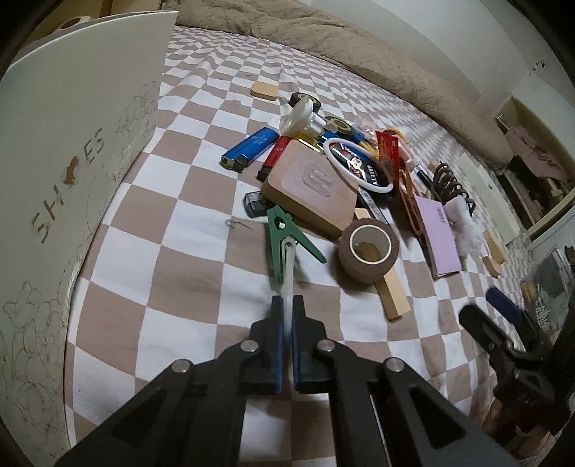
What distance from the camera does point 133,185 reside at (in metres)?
0.128

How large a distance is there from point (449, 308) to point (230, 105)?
1.141 feet

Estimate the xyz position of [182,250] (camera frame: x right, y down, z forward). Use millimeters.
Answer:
(-61, 2, 121)

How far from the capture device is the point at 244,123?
0.218 metres

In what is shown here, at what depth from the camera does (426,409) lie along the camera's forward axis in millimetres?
43

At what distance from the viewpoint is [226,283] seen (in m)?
0.121

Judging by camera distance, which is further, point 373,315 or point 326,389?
point 373,315

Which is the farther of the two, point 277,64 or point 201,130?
point 277,64

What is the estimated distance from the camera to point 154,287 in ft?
0.339

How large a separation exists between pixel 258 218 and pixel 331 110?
283 mm

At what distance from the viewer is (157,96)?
126 millimetres

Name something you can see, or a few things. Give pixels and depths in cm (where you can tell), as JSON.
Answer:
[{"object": "plain beige blanket", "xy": [323, 40]}, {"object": "bed cover", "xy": [187, 201], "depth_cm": 13.9}, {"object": "thin translucent white strip", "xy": [288, 273], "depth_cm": 12.6}, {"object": "checkered bed", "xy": [173, 252], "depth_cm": 11.8}, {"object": "white shoe box", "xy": [72, 119]}, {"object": "green clothespin", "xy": [279, 235], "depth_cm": 14.0}]

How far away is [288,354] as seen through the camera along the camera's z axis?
107 millimetres

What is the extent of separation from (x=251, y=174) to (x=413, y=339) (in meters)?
0.192

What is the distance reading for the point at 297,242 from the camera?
142mm

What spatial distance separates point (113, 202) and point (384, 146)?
263mm

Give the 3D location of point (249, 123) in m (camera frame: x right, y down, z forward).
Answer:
(-0.040, -0.140, 0.221)

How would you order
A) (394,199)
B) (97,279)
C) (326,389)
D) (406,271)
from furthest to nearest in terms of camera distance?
(394,199)
(406,271)
(97,279)
(326,389)
